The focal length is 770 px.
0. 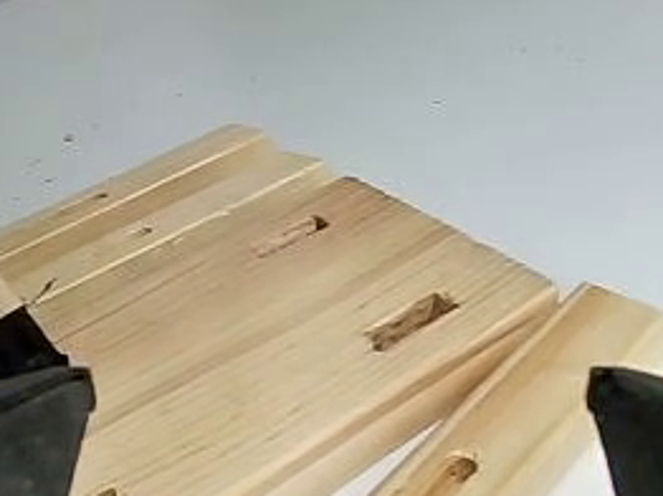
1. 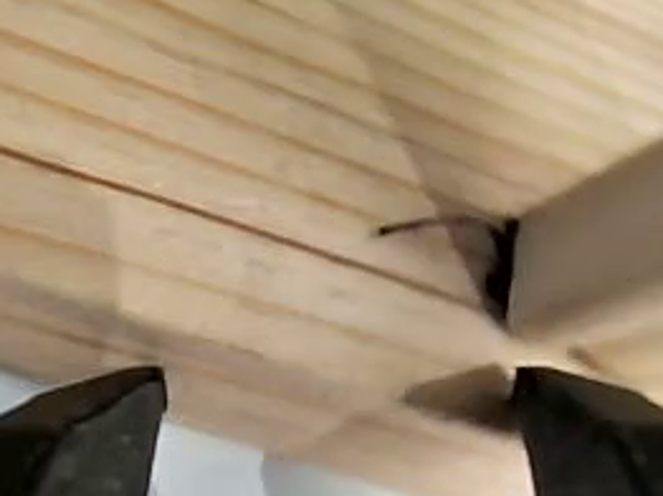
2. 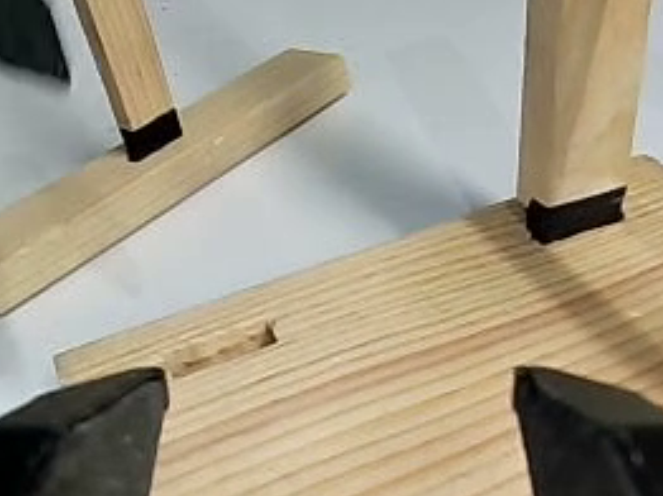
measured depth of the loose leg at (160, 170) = 33.7 centimetres.
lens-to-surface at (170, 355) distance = 24.3 centimetres.
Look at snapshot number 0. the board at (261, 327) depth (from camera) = 28.9 centimetres.
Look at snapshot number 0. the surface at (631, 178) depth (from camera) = 36.5 centimetres.
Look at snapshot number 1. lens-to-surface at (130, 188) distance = 10.1 centimetres.
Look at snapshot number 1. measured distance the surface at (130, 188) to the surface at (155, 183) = 0.3 centimetres.
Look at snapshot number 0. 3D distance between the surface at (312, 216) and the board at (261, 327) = 7.9 centimetres.
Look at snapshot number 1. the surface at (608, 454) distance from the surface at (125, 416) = 5.2 centimetres.
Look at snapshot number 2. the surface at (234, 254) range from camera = 31.3 centimetres.
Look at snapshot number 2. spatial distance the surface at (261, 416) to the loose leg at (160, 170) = 15.3 centimetres.
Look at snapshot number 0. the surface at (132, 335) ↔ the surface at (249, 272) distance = 5.4 centimetres.
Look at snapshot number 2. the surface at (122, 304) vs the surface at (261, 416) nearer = The surface at (261, 416).
